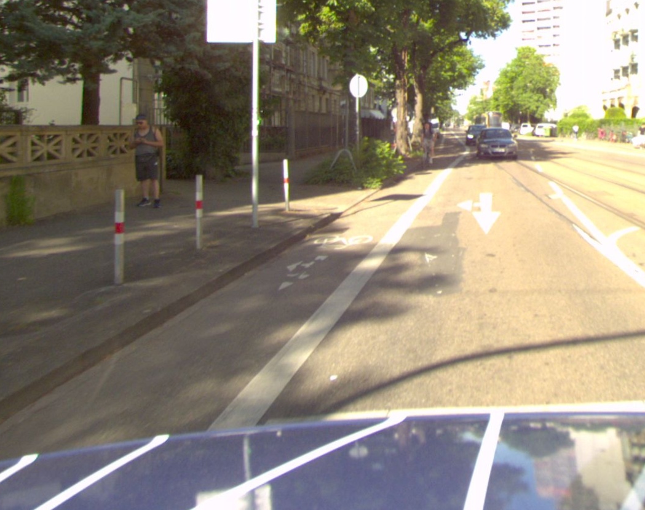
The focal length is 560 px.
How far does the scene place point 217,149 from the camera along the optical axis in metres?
15.4

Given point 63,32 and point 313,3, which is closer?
point 63,32

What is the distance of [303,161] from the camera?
77.7 feet

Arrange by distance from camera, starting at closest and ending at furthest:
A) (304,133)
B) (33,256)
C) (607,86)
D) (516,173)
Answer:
(33,256)
(516,173)
(304,133)
(607,86)

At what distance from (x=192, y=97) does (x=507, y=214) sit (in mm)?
8588

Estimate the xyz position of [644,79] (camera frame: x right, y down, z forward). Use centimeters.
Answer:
(3103, -1631, 4700)

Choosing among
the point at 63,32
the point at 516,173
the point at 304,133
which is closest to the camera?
the point at 63,32

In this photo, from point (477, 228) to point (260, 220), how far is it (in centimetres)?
376

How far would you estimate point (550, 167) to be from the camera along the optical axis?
19.1m

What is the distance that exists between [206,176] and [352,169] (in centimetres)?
362

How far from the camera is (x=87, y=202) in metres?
11.1

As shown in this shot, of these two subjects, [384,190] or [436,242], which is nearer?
[436,242]

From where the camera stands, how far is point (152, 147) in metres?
11.1

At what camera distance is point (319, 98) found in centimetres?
5272

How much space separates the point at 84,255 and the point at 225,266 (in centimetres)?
190

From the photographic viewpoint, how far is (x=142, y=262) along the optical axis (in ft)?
25.7

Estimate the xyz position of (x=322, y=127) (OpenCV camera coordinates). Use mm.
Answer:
(118, -6089, 28032)

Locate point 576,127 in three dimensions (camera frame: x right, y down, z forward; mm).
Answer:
(24384, -11628, 49513)

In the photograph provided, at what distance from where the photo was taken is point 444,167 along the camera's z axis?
70.1ft

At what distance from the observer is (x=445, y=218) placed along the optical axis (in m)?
10.2

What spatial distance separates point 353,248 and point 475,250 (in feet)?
5.94

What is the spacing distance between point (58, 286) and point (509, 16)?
36.0m

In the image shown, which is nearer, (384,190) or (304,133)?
(384,190)
